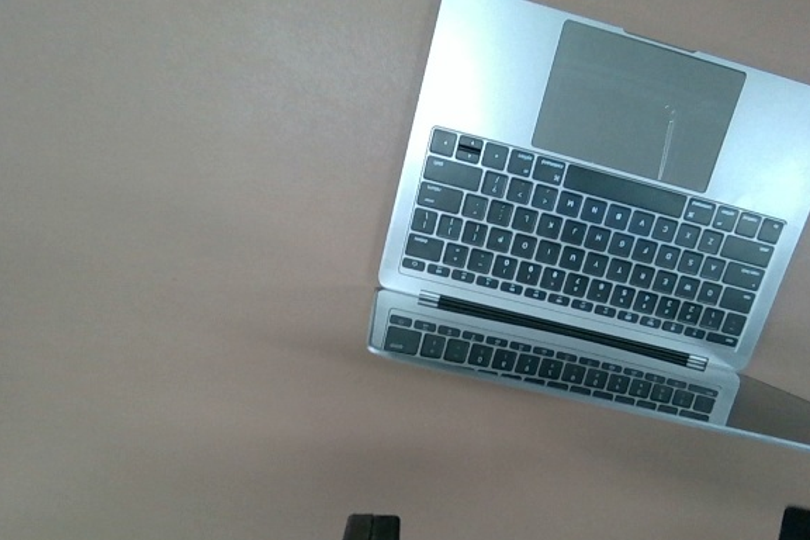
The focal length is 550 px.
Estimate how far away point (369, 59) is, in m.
0.37
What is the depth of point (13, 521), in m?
0.44
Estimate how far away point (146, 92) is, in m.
0.37
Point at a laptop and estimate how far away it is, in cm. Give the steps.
Position in the image: (609, 184)
Edge pixels: (402, 166), (790, 257)
Size in the image = √((790 − 402)² + (257 − 166)²) = 399 px
Actual size ≈ 30.1 cm
Depth = focal length × actual size ÷ size in the image = 550 × 30.1 ÷ 399 = 41.5 cm
